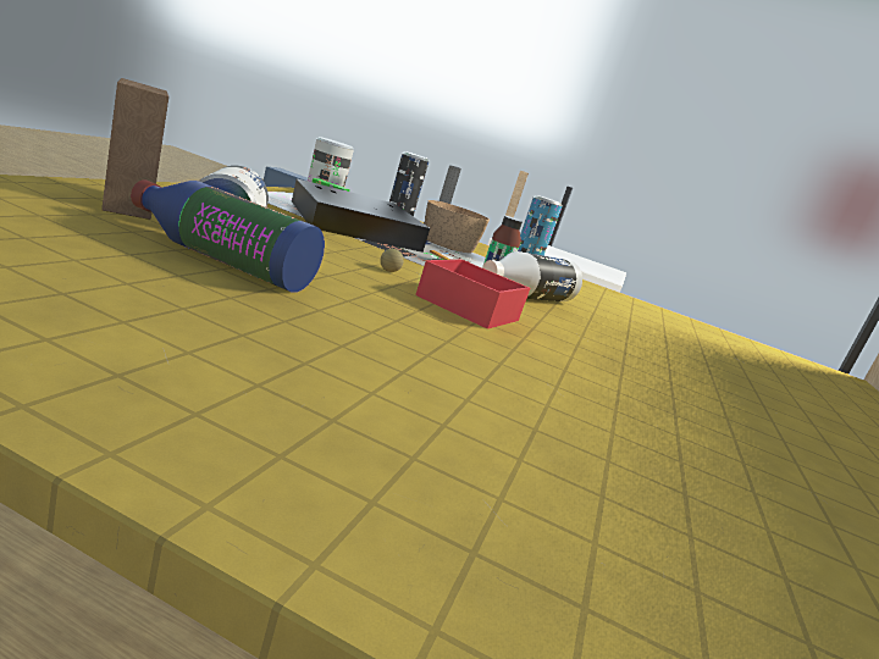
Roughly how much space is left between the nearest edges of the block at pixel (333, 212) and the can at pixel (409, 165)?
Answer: approx. 0.015 m
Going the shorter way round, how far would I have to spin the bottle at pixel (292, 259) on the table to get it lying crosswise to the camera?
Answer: approx. 21 deg
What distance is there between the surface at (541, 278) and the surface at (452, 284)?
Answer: approx. 0.199 m
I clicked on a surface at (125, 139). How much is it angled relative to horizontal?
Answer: approx. 90 deg
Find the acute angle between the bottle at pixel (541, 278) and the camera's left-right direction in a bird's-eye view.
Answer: approx. 38 deg
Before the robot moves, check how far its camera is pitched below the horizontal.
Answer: approx. 17 deg
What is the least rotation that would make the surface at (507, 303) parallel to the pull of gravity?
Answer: approx. 0 deg
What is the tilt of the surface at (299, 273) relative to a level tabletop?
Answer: approx. 90 deg
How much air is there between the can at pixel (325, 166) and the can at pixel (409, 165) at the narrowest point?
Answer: approx. 0.104 m
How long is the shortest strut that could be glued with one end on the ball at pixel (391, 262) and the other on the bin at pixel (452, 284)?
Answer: approx. 0.059 m
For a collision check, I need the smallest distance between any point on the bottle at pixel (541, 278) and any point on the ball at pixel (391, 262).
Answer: approx. 0.113 m
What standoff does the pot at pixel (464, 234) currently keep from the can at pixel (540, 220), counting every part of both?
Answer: approx. 0.063 m
